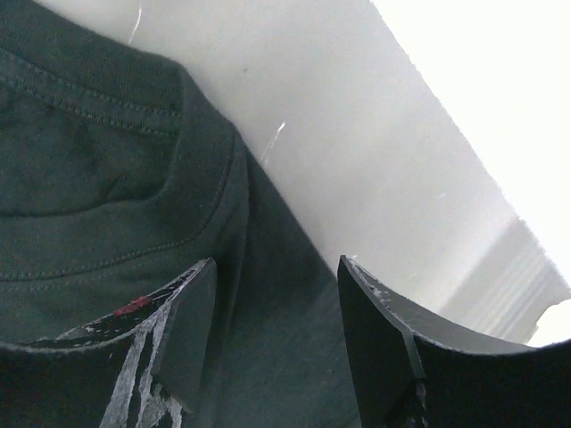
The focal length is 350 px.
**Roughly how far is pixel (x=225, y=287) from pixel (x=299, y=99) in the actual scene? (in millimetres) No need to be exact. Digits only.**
90

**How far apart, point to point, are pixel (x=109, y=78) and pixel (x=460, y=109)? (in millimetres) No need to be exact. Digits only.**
166

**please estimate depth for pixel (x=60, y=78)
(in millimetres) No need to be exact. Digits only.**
124

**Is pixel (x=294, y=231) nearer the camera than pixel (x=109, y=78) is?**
Nope

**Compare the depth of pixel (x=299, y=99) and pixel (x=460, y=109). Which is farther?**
pixel (x=460, y=109)

